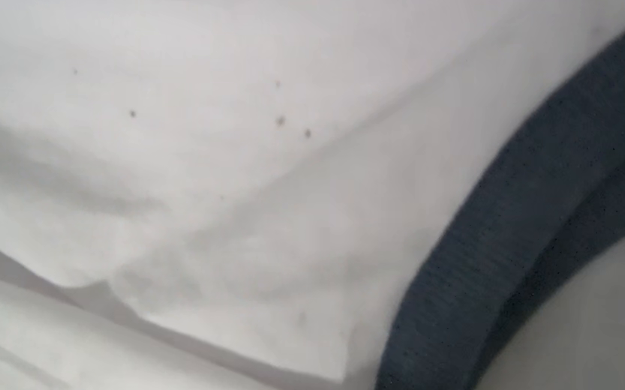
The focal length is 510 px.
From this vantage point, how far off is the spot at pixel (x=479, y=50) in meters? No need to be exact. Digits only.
0.10
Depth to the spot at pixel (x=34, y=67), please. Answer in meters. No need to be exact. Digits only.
0.15
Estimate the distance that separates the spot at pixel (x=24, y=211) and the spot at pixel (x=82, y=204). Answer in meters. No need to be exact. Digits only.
0.03
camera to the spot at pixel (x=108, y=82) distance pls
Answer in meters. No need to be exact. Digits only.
0.14
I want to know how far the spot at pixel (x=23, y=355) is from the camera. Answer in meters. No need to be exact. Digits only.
0.17
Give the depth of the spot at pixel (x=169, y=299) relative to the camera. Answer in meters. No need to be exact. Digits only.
0.14
